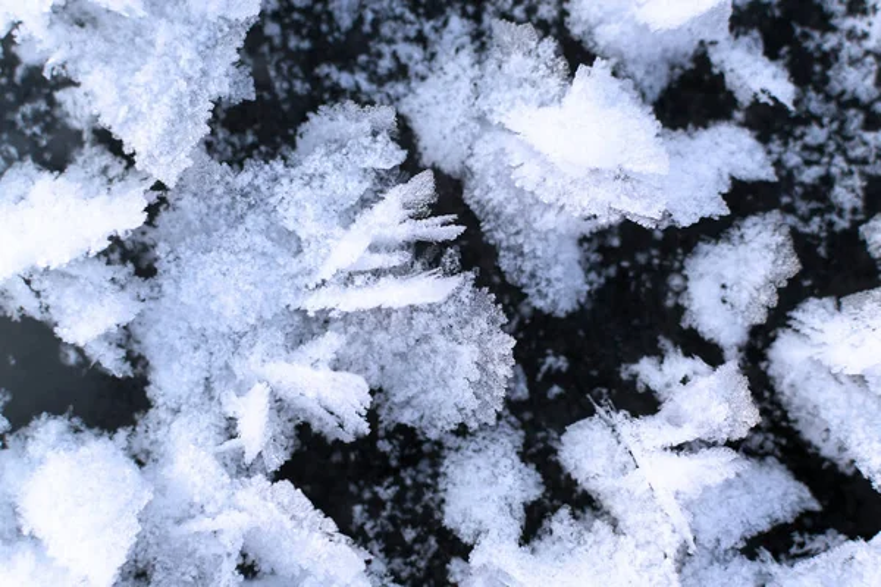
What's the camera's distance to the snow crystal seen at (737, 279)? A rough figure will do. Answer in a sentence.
It's about 10cm away.
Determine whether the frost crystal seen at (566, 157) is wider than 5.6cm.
no
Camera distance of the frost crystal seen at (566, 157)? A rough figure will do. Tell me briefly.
Somewhere near 10cm.
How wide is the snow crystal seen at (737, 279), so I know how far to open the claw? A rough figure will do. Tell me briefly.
1cm or so.
